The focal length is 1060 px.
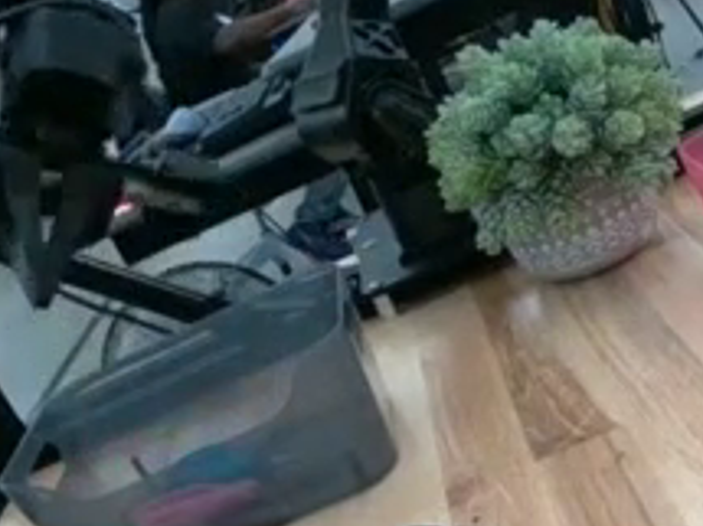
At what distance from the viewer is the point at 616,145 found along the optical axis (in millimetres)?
580

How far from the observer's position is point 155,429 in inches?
25.94

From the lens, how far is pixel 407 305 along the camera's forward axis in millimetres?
749

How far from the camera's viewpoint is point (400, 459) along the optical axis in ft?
1.77

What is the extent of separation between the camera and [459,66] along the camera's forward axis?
0.65 meters

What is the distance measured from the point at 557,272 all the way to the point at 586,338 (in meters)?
0.08

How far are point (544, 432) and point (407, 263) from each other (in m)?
0.28

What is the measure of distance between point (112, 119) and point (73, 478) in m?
0.22

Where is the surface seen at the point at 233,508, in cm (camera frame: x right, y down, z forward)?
(-5.9, 12.4, 52.8)

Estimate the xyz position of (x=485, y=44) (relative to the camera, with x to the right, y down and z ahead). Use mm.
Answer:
(159, -255, 1301)

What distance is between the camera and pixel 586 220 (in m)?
0.61

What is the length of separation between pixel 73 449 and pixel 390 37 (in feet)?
1.10

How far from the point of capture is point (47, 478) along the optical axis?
2.029ft

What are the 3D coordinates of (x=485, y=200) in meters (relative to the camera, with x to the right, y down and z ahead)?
(0.077, -0.034, 0.619)

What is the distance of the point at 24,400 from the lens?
0.81 meters

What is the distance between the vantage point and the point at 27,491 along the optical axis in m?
0.54

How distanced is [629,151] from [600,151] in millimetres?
17
